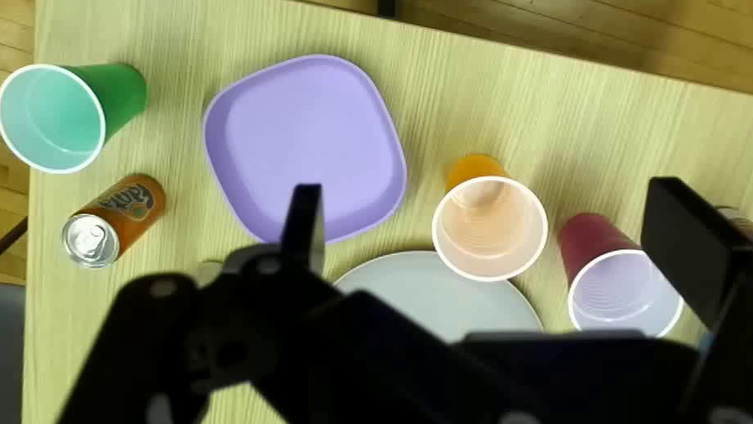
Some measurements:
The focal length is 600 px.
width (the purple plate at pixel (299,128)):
7.2 inches
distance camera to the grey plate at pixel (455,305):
24.9 inches
